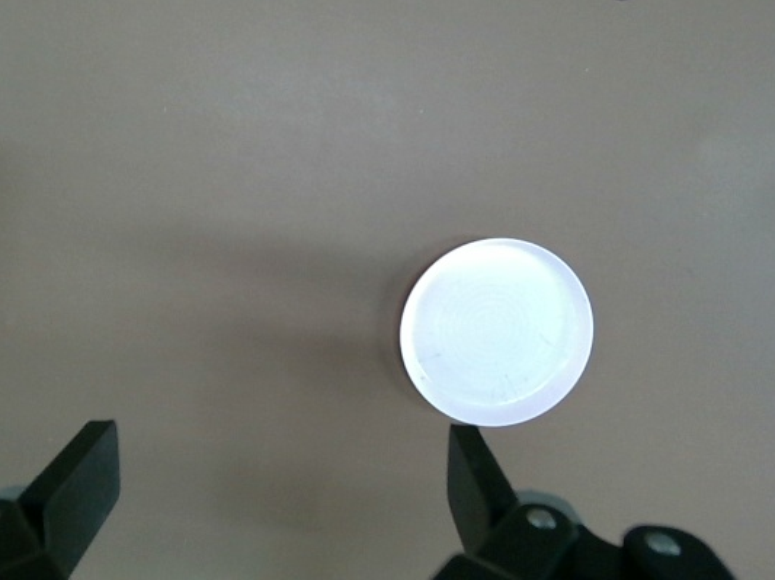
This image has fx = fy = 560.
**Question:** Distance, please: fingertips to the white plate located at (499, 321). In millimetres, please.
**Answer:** 425

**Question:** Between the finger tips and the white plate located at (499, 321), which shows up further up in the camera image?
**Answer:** the white plate located at (499, 321)

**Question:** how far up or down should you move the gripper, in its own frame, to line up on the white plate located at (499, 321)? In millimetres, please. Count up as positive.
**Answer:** -71

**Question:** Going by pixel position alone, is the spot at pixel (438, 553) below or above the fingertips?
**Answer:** below

